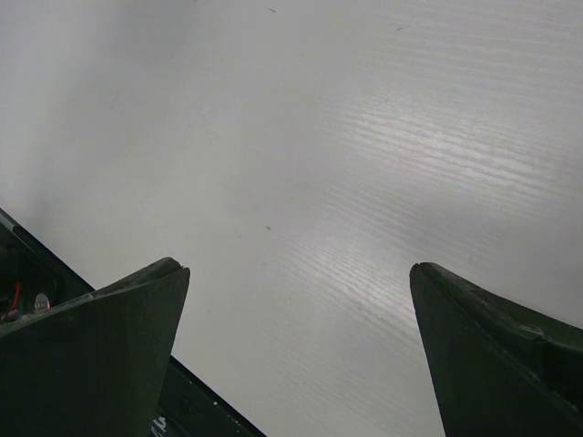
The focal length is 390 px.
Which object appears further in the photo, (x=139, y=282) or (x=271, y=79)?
(x=271, y=79)

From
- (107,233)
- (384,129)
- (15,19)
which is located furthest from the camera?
(15,19)

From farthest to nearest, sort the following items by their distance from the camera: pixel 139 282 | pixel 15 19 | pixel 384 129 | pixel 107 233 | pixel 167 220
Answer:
pixel 15 19, pixel 107 233, pixel 167 220, pixel 384 129, pixel 139 282

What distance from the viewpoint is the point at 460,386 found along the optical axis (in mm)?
102

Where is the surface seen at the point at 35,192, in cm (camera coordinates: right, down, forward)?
(-31.2, -3.2, 48.5)

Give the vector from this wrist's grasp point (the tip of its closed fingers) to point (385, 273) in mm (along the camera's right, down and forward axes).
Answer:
(59, 18, 102)

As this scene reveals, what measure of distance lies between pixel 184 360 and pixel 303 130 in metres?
0.221

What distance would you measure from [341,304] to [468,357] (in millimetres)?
173

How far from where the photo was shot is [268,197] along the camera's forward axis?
30.3cm

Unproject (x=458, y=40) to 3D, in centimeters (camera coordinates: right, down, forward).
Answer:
(10.1, -10.8, 23.3)

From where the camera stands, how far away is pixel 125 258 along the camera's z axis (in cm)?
39.0

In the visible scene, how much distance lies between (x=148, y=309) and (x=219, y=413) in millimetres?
245

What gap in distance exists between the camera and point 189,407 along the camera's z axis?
339mm

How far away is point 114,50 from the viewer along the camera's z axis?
0.412 m

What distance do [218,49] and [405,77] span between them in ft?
0.557

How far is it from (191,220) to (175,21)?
18.7cm

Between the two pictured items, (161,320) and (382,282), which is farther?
(382,282)

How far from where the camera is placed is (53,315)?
89 mm

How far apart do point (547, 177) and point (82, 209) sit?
16.87 inches

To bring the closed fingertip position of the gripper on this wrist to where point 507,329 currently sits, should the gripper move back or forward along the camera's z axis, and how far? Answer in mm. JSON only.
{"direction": "back", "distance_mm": 70}

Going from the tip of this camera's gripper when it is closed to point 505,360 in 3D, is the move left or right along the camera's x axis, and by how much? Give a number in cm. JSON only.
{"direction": "right", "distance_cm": 4.2}

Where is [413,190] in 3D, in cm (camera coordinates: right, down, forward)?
(7.7, -1.8, 24.5)

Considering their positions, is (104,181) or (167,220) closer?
(167,220)

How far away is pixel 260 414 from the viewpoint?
0.982 feet

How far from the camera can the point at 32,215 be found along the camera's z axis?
0.487 metres

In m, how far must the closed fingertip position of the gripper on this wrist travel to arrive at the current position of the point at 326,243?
0.127

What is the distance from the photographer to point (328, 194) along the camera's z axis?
27.6cm
